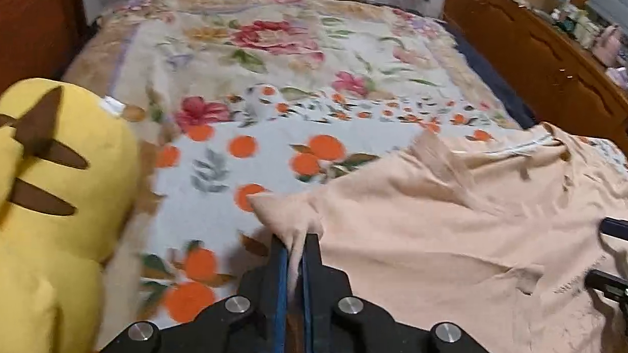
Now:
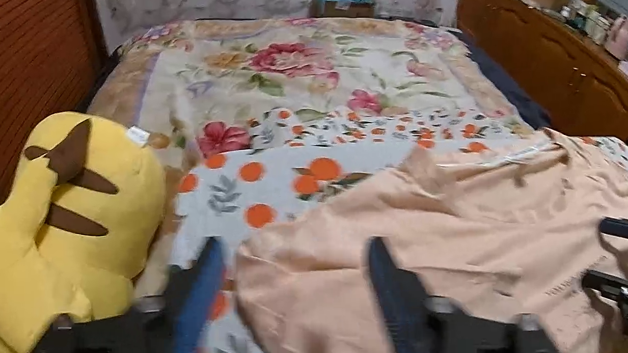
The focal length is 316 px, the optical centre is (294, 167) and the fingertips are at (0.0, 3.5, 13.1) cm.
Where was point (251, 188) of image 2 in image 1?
[242, 166]
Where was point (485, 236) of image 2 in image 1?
[494, 229]
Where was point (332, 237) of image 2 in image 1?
[341, 224]
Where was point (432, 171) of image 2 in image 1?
[444, 157]
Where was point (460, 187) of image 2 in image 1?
[471, 176]
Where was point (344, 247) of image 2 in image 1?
[355, 235]
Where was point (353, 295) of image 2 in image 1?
[367, 286]
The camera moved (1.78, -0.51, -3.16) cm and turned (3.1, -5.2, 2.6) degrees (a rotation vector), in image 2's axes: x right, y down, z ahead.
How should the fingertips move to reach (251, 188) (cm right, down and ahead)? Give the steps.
In image 1: (242, 166)
Lens distortion: small
Without the rotation = (242, 166) rotated by (-3.1, 5.2, -2.6) degrees = (271, 185)
Parallax in x = 271 - 251 = 20 px
Pixels from centre = 271 - 294 = -23 px
Depth = (focal length * move right - pixels from centre * move ahead) / parallax = (316 * 1.78 - (-23) * (-3.16)) / 20 = (562.48 - 72.68) / 20 = 489.8 / 20 = 24.5 cm
Right of the camera = (x - centre x) * depth / focal length = (251 - 294) * 24.5 / 316 = -3.3 cm
Down from the camera = (y - centre y) * depth / focal length = (188 - 167) * 24.5 / 316 = 1.6 cm
From the fingertips = (right, down, depth) - fingertips = (-3.3, 1.6, 24.5) - (0.0, 3.5, 13.1) = (-3.3, -1.9, 11.4) cm
Between the fingers? no
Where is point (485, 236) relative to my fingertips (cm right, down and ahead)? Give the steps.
In image 1: (494, 229)
Lens distortion: too large to triangulate
Depth by eye: about 20.6 cm
Right of the camera: about 14.6 cm
Down from the camera: about 5.3 cm
From the fingertips = (right, down, depth) - fingertips = (14.6, 5.3, 20.6) - (0.0, 3.5, 13.1) = (14.6, 1.8, 7.5) cm
Between the fingers? no
